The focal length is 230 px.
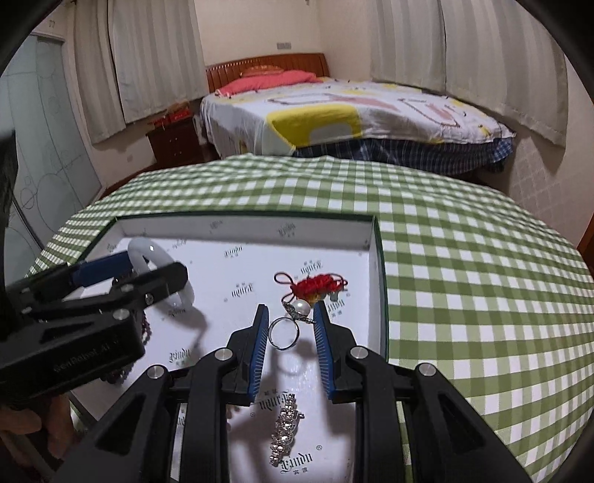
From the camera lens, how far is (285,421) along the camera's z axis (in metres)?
0.100

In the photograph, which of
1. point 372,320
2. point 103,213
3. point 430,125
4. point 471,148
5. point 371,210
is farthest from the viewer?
point 471,148

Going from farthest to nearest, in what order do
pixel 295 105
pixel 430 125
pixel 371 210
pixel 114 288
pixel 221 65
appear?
pixel 221 65 → pixel 430 125 → pixel 295 105 → pixel 371 210 → pixel 114 288

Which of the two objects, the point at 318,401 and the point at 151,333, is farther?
the point at 151,333

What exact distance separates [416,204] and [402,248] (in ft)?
0.243

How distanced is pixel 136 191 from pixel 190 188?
158 mm

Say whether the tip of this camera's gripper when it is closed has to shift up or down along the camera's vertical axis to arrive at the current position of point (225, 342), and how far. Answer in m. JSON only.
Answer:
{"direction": "down", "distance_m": 0.025}

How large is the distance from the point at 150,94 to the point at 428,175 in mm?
2411

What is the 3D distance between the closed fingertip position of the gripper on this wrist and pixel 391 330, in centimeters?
7.2

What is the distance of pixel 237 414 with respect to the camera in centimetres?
11.0

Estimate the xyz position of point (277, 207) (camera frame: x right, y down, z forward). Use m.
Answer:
(-0.014, -0.054, 0.258)

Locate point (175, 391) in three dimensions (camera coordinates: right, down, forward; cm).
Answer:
(-4.0, 4.8, 6.2)

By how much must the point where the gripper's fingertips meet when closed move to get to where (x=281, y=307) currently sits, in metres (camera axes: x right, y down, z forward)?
(-0.007, 0.002, 0.035)

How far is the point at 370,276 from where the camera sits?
0.555ft

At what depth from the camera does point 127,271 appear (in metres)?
0.155

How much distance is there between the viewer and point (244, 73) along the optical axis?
5.394ft

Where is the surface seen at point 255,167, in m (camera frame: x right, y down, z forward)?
(-0.061, -0.156, 0.382)

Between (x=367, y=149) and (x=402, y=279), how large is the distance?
422mm

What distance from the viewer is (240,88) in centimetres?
151.6

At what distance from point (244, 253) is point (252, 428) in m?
0.149

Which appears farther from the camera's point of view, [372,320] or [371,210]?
[371,210]

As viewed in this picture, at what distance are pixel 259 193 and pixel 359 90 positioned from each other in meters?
0.899

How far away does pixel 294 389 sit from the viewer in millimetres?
120

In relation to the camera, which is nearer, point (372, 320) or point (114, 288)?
point (114, 288)

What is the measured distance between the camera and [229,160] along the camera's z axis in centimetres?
41.5

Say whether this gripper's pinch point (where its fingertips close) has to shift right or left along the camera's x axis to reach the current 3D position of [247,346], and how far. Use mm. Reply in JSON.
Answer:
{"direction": "left", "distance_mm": 18}

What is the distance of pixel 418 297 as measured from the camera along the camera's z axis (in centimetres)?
15.5
